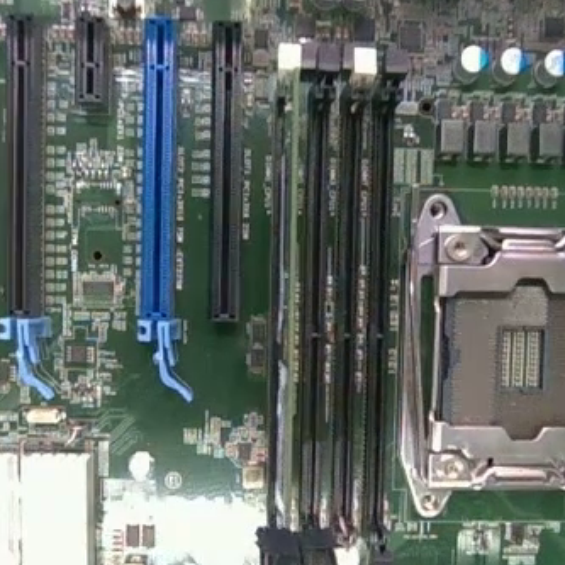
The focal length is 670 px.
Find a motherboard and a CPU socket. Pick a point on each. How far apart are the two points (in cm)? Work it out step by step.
Motherboard: pixel (375, 238), depth: about 21.2 cm
CPU socket: pixel (526, 399), depth: about 21.6 cm
Difference across the image: about 7.1 cm
Depth difference = 21.6 - 21.2 = 0.4 cm
Total distance = sqrt(difference across the image^2 + depth difference^2) = sqrt(7.1^2 + 0.4^2) = 7.1 cm
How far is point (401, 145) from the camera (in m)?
0.213
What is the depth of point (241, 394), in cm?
21.5
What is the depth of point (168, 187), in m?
0.205
